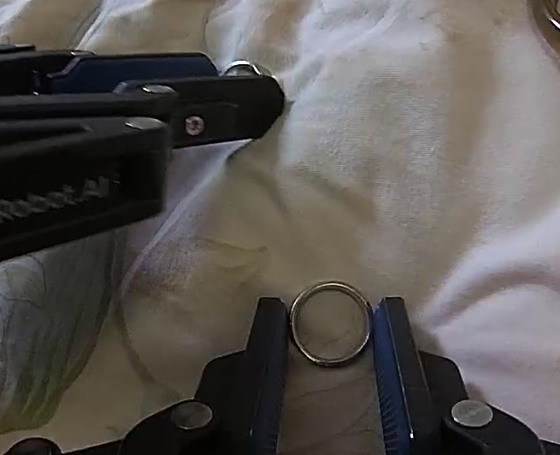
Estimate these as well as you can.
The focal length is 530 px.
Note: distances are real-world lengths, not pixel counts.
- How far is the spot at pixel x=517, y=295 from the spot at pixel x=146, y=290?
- 3.4 inches
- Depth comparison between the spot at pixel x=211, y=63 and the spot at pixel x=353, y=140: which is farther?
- the spot at pixel x=211, y=63
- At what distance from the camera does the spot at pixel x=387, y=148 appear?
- 4.9 inches
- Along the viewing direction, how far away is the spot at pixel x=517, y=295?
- 3.8 inches
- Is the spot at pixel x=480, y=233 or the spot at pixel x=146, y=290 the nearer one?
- the spot at pixel x=480, y=233
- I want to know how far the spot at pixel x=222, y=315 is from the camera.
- 4.8 inches
